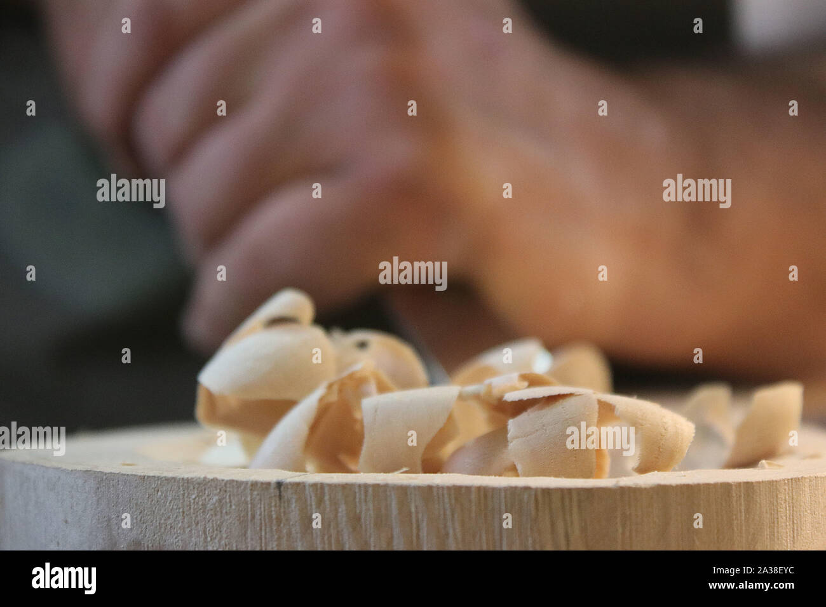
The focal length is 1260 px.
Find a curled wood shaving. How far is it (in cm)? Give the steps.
Pixel: (288, 365)
Endpoints: (197, 390), (401, 340)
Apparent span = √((401 − 197)² + (390 − 340)²) = 210 px
Real span ≈ 3.8 cm
Depth = focal length × real span / apparent span = 1260 × 3.8 / 210 = 22.8 cm
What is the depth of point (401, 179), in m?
0.332
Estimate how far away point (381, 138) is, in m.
0.337
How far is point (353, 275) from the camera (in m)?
0.334
